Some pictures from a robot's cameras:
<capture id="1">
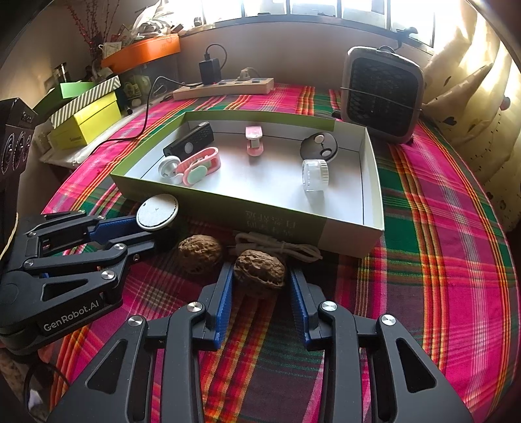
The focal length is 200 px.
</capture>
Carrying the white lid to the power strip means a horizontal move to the right in the frame.
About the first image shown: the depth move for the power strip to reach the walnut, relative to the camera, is closer
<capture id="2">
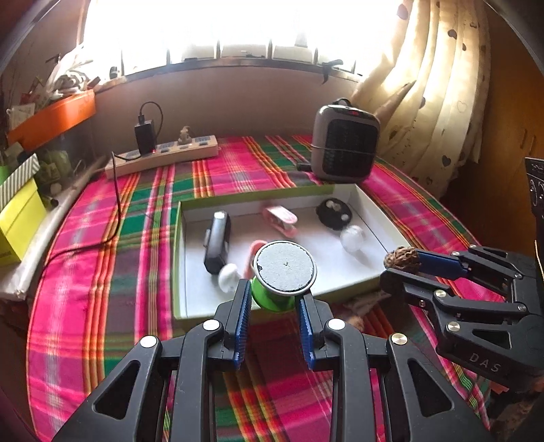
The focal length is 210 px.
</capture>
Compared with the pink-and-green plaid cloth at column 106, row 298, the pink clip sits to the right in the photo.
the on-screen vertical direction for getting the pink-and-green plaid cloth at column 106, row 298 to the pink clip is up
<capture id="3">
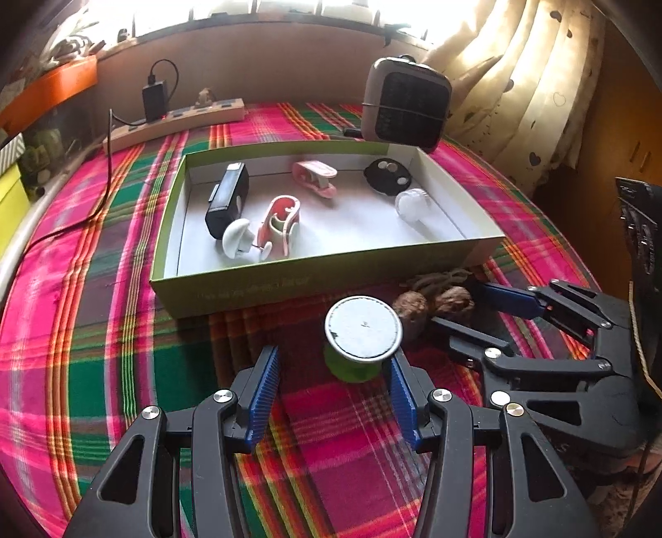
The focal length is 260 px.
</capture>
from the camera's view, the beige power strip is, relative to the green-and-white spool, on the left.
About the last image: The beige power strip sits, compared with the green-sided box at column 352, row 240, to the left in the photo.
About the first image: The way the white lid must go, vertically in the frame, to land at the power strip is up.
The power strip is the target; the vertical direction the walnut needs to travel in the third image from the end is up.
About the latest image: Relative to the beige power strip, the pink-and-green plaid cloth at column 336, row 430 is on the right in the image.
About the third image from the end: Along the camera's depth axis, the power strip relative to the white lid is farther.
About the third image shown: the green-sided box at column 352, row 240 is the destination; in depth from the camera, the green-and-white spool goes farther
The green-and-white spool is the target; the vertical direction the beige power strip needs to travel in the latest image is down.
